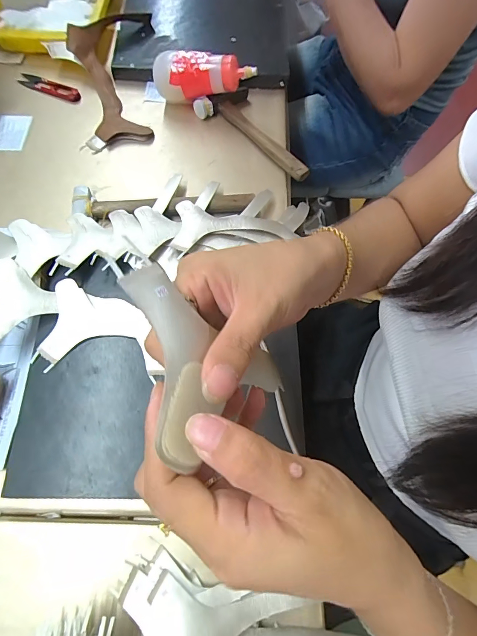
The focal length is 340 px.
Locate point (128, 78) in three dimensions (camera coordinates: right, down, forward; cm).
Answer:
(-18.7, -40.5, 58.1)

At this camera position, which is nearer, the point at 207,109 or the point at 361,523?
the point at 361,523

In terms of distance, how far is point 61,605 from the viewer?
1.048ft

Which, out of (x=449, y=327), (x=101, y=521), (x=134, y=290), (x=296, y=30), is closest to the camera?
(x=134, y=290)

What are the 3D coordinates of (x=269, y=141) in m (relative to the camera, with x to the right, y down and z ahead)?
(0.049, -0.277, 0.538)

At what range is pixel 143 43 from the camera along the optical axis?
0.58 metres

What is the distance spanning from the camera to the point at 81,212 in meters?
0.47

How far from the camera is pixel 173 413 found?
0.457 feet

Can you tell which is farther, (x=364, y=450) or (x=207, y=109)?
(x=207, y=109)

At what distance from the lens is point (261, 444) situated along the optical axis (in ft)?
0.43

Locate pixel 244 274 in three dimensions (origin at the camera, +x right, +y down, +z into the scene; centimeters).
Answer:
(0.3, -2.3, 18.3)

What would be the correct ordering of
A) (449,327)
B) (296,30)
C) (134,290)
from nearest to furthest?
(134,290)
(449,327)
(296,30)

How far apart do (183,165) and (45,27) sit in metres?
0.36

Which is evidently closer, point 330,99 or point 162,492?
point 162,492

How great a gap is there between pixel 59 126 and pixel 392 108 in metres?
0.53

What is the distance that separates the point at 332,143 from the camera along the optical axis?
2.227ft

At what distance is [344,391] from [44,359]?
0.34 meters

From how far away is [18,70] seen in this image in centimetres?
57.9

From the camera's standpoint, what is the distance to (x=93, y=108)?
0.56 metres

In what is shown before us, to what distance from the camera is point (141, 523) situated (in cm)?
35.1

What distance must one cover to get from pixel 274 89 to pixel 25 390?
594mm

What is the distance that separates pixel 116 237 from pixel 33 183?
191 mm

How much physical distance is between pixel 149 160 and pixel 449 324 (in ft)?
1.57
